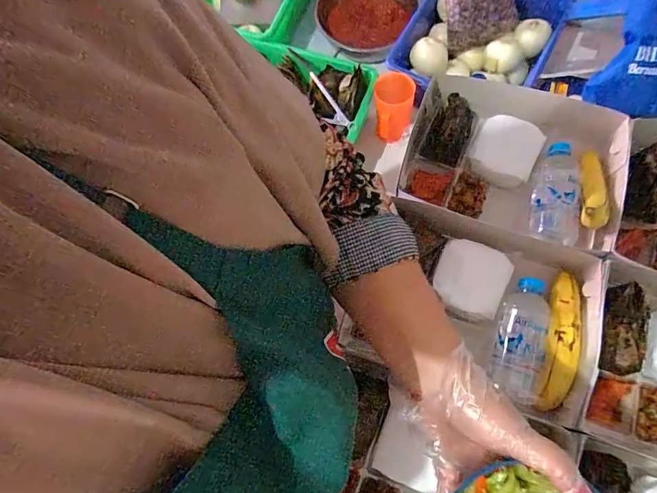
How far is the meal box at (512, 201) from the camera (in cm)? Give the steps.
Edges: (412, 127), (627, 183)
Physical span: about 31.3 cm
Apparent span = sqrt((627 - 412)^2 + (183 - 127)^2) = 222 px
Focal length: about 390 px
Distance from the camera = focal length * physical span / apparent span = 390 * 31.3 / 222 = 55.0 cm
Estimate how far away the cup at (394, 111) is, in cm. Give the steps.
Edges: (395, 71), (387, 143)
Physical span: about 15.8 cm
Apparent span = sqrt((395 - 387)^2 + (143 - 71)^2) = 72 px
Distance from the camera = focal length * physical span / apparent span = 390 * 15.8 / 72 = 85.6 cm
